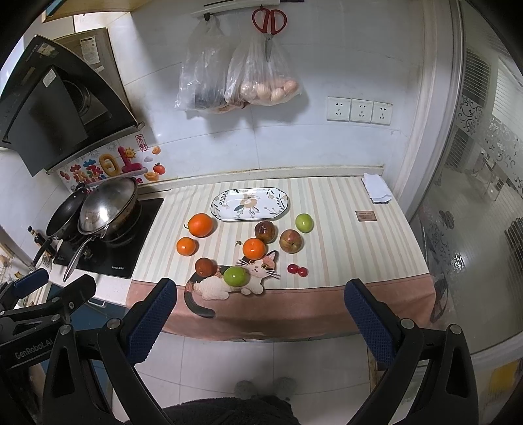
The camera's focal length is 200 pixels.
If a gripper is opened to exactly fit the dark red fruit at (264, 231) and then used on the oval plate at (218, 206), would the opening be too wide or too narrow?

too narrow

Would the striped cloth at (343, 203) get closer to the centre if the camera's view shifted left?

no

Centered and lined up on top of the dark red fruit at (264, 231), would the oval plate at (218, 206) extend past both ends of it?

yes

